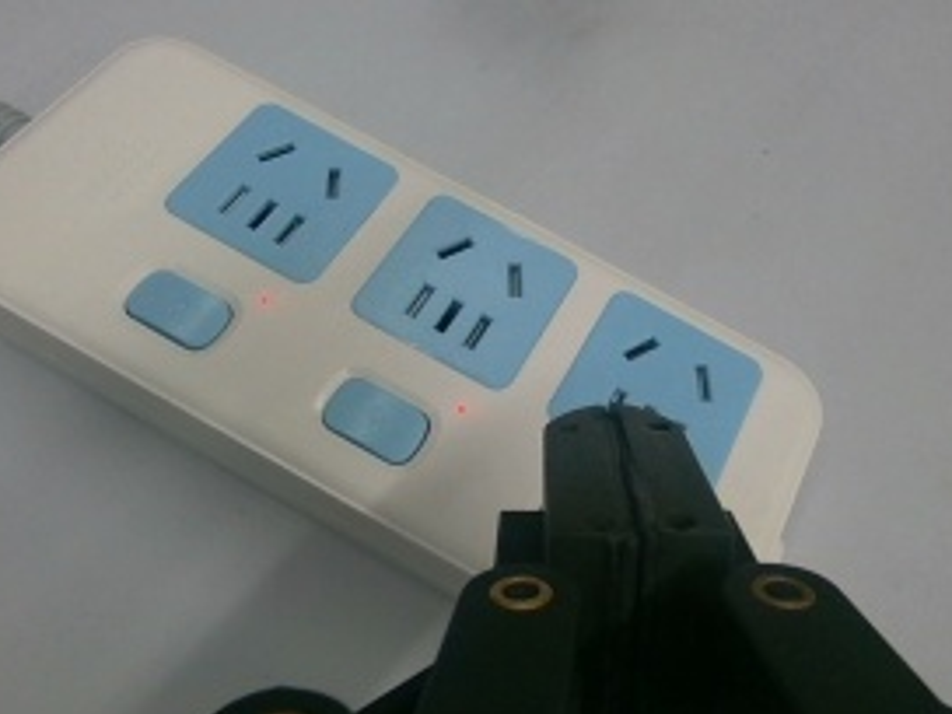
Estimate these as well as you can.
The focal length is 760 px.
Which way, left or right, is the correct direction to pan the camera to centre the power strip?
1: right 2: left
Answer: 2
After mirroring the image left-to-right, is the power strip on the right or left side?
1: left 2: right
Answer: 2
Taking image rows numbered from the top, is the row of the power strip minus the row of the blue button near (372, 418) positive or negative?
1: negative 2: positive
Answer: 1
